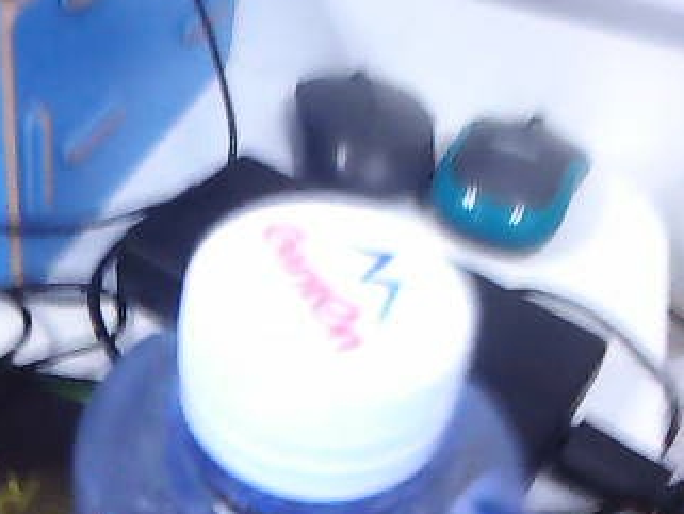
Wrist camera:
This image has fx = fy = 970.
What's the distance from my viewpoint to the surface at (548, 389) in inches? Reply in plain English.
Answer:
The distance between the lens and the surface at (548, 389) is 12.3 inches.
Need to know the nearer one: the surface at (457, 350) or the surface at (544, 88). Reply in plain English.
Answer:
Of the surface at (457, 350) and the surface at (544, 88), the one in front from the camera's view is the surface at (457, 350).
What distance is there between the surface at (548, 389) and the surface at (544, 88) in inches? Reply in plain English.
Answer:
The surface at (544, 88) lies at a distance from the surface at (548, 389) of about 7.7 inches.
